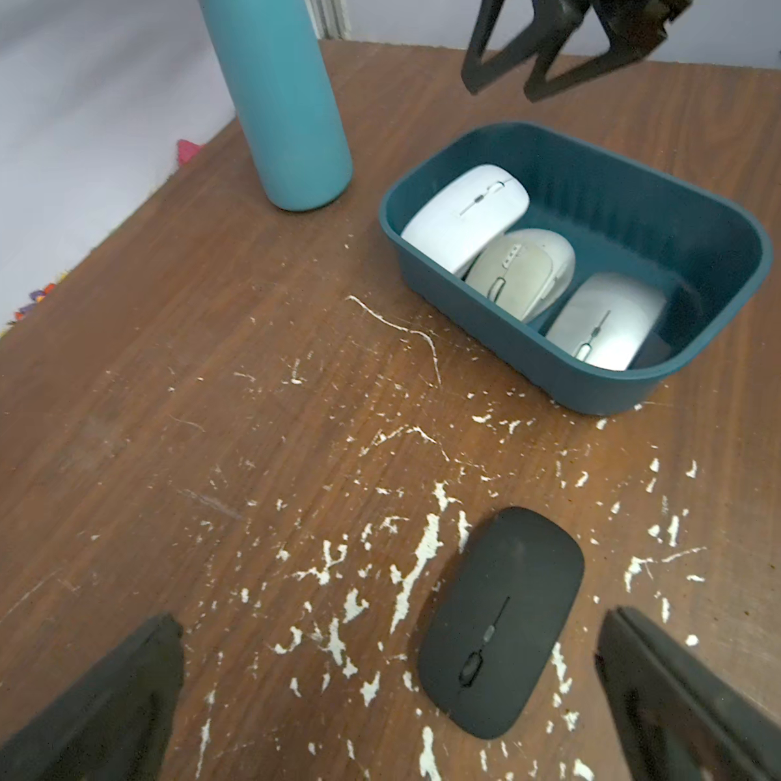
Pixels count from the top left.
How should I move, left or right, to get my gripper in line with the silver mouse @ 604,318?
Right.

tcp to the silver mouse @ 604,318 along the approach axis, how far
8.8 in.

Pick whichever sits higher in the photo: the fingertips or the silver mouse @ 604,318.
The silver mouse @ 604,318.

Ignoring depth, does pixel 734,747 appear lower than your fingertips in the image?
Yes.

